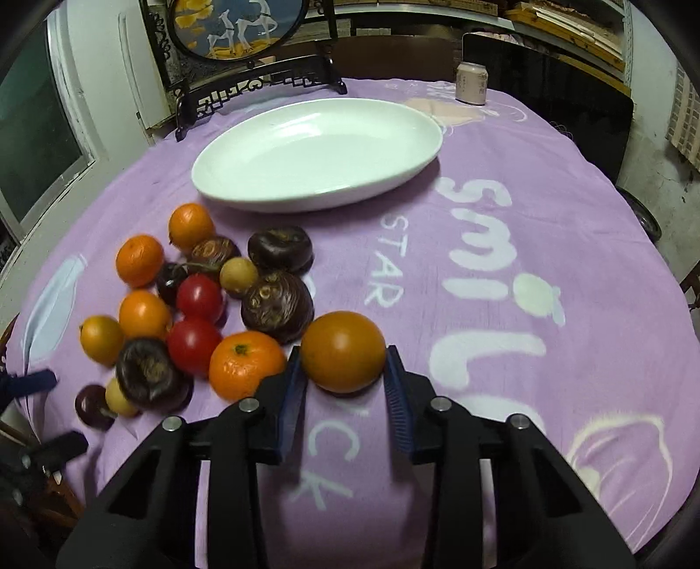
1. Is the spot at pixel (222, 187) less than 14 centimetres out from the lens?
No.
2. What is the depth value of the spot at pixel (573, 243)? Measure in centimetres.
15.8 centimetres.
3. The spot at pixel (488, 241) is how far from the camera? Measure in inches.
6.6 inches.
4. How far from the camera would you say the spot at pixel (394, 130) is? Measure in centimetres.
27.5 centimetres.
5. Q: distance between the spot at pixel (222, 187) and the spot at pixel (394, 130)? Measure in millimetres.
202 millimetres.
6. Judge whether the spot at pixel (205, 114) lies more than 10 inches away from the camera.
Yes.
